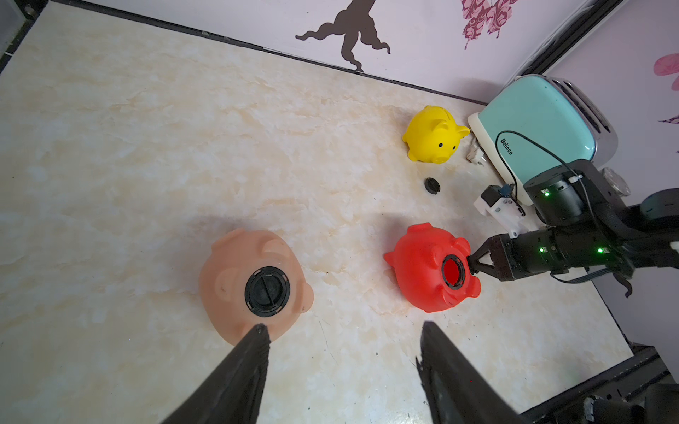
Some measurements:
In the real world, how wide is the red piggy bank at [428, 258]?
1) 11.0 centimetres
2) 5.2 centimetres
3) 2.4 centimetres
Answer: 1)
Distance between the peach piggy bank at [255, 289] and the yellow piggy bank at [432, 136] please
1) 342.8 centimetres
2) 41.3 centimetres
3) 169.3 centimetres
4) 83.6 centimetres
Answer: 2)
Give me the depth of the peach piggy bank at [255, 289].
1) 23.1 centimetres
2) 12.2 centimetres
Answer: 1)
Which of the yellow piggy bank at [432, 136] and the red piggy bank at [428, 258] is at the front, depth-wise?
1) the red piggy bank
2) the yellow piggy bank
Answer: 1)
